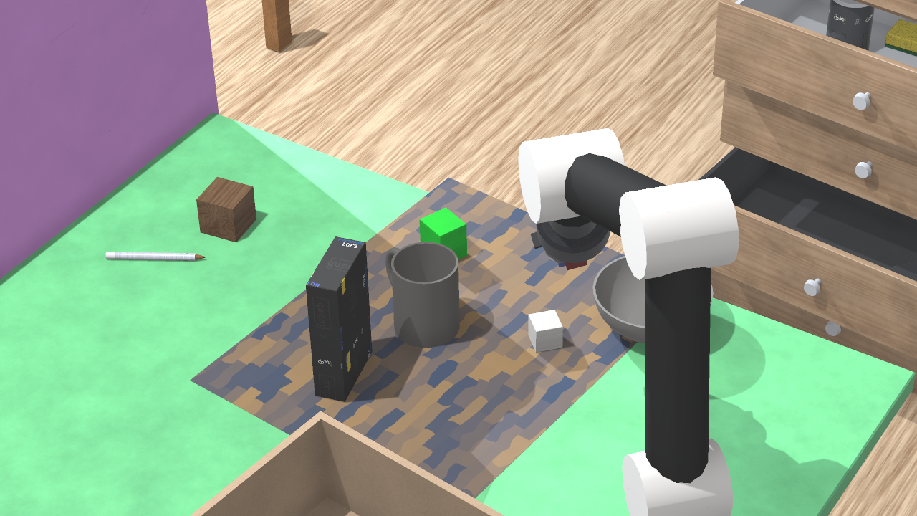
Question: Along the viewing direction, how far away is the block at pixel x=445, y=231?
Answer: About 245 cm from the camera.

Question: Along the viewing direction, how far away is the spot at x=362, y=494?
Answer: About 211 cm from the camera.

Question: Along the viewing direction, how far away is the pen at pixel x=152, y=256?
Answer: About 249 cm from the camera.

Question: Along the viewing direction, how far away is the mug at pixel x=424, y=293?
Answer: About 230 cm from the camera.

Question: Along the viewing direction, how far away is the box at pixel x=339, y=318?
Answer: About 221 cm from the camera.

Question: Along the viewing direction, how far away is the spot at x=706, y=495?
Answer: About 187 cm from the camera.

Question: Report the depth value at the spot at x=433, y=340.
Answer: About 235 cm from the camera.

